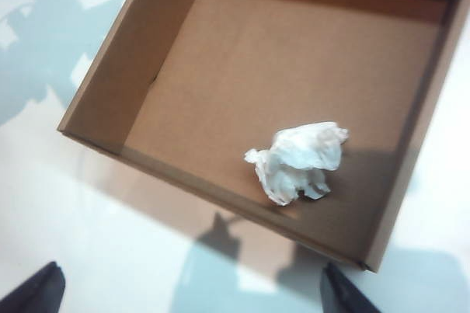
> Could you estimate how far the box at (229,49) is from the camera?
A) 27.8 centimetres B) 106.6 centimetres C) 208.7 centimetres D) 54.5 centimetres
A)
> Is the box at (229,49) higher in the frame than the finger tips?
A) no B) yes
B)
